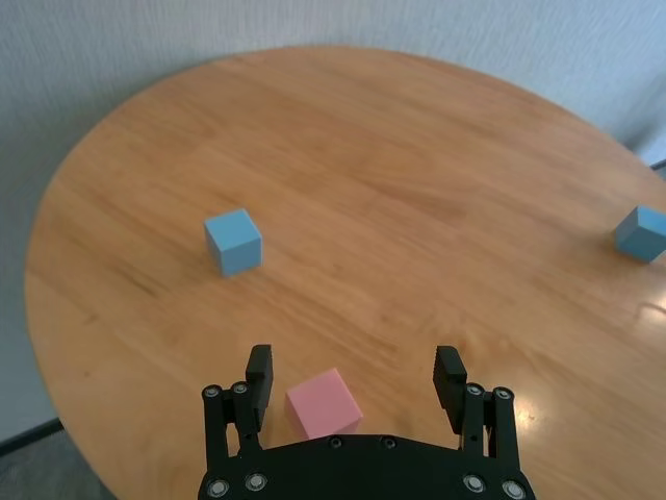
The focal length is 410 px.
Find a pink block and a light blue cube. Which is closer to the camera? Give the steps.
Pink block: pixel (323, 406), depth ~ 20.5 cm
Light blue cube: pixel (232, 233), depth ~ 27.4 cm
Comparison: 20.5 < 27.4
Answer: pink block
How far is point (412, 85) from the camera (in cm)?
50.1
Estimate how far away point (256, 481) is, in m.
0.097
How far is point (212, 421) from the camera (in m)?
0.134
